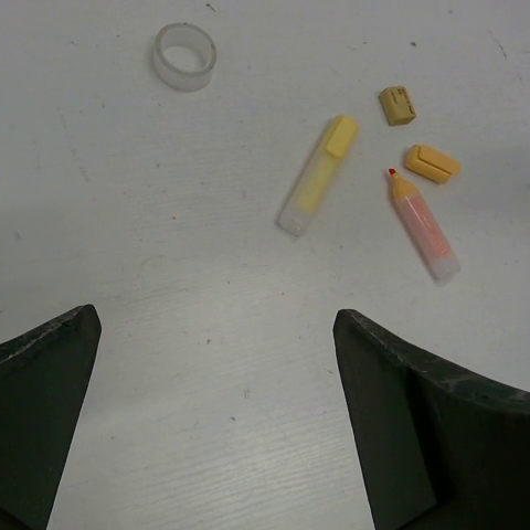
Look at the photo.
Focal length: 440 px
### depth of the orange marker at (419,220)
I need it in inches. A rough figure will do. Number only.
14

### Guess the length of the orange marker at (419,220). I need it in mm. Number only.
105

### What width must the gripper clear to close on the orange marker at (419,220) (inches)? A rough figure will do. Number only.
1

